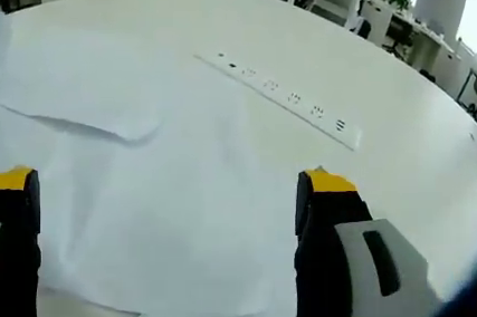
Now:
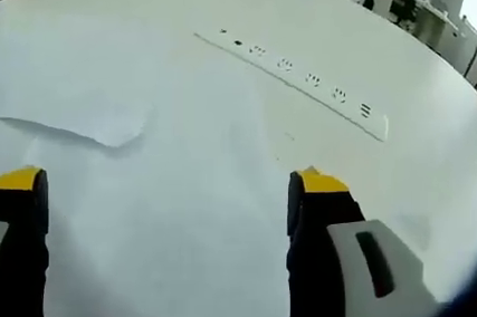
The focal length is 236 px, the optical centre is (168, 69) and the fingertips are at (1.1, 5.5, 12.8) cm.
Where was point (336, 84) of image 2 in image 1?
[315, 102]
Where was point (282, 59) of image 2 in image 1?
[268, 80]
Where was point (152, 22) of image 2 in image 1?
[160, 44]
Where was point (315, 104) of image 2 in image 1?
[295, 118]
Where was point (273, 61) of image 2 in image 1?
[261, 82]
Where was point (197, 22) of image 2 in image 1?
[197, 44]
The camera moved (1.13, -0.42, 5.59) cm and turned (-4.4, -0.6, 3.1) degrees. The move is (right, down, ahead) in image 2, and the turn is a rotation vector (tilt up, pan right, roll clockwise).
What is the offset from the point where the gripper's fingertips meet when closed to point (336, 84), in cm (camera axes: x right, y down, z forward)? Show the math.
Match in image 1: (315, 102)
Lens distortion: too large to triangulate
Estimated depth: about 25.0 cm
Right of the camera: about 22.1 cm
Down from the camera: about 2.0 cm
Offset = (right, down, depth) - fingertips = (22.1, 2.0, 25.0) - (1.1, 5.5, 12.8) = (21.0, -3.5, 12.2) cm
Between the fingers? no
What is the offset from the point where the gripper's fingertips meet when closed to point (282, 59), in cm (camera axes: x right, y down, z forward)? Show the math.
Match in image 1: (268, 80)
Lens distortion: too large to triangulate
Estimated depth: about 28.9 cm
Right of the camera: about 15.2 cm
Down from the camera: about -1.3 cm
Offset = (right, down, depth) - fingertips = (15.2, -1.3, 28.9) - (1.1, 5.5, 12.8) = (14.1, -6.8, 16.1) cm
Between the fingers? no
